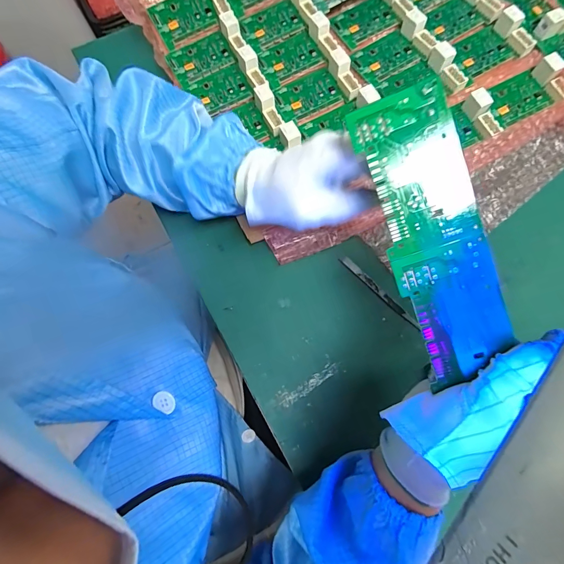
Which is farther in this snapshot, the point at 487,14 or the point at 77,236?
the point at 487,14

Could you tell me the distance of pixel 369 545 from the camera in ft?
0.797

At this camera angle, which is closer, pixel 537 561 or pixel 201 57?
pixel 537 561

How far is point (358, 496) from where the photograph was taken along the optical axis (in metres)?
0.256

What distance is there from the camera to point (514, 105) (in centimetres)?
39.7

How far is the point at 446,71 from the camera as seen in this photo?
0.394 m

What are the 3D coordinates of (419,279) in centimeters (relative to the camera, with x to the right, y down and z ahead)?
(9.1, -0.2, 22.8)

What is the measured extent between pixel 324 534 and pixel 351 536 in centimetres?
2.0

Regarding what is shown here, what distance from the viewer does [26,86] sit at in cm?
29.1

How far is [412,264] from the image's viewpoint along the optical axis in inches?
8.92

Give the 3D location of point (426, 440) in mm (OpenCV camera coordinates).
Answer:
(93, 102, 219)

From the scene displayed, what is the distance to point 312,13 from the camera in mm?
419

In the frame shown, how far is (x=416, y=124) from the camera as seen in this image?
21.2 centimetres

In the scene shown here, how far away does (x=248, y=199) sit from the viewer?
291 millimetres

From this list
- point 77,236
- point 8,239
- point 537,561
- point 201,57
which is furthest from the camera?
point 201,57

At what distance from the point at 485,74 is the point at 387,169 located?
0.309 metres

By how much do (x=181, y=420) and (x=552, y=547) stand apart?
250 mm

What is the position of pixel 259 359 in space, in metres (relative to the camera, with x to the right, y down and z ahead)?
(-0.024, 0.080, 0.356)

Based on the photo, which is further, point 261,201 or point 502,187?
point 502,187

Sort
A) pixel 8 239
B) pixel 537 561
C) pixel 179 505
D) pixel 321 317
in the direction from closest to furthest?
pixel 537 561 → pixel 8 239 → pixel 179 505 → pixel 321 317

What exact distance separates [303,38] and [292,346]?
37.6 centimetres

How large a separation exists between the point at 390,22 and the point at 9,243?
483 millimetres

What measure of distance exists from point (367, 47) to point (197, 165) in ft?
0.961
